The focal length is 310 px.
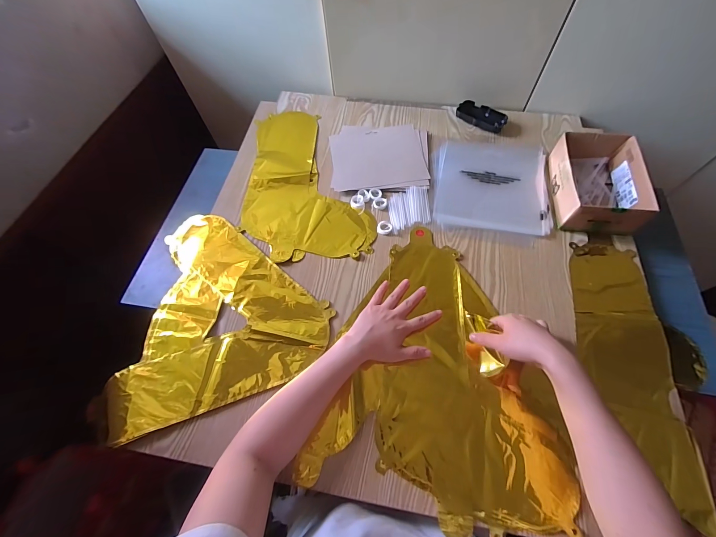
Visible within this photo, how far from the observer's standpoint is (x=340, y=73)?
0.724m

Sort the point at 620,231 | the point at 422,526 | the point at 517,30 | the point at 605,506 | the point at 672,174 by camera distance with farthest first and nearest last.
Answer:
the point at 672,174 → the point at 517,30 → the point at 620,231 → the point at 422,526 → the point at 605,506

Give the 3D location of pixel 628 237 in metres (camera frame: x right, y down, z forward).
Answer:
(0.496, -0.056, 0.569)

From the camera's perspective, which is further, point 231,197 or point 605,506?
point 231,197

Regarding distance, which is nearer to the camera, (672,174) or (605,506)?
(605,506)

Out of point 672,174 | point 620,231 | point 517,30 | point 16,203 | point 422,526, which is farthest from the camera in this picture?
point 672,174

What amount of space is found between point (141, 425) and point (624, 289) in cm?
79.3

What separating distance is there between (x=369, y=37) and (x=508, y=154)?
39.0cm

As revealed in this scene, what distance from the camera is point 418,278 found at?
1.796ft

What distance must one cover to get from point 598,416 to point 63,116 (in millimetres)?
1222

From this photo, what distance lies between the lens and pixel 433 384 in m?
0.467

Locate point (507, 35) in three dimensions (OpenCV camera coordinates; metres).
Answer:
(0.308, -0.479, 0.639)

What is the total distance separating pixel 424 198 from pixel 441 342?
290mm

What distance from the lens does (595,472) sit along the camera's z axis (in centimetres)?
34.1

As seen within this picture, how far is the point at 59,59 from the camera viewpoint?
29.65 inches

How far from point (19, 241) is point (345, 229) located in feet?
2.251

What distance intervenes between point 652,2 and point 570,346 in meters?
0.760

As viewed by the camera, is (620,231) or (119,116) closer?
(620,231)

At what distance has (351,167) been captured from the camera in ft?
2.190

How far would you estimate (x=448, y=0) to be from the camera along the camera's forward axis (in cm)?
60.4

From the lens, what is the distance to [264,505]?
1.137 ft

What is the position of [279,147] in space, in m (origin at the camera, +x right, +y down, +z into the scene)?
(-0.180, -0.276, 0.707)

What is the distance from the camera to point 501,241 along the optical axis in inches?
22.64
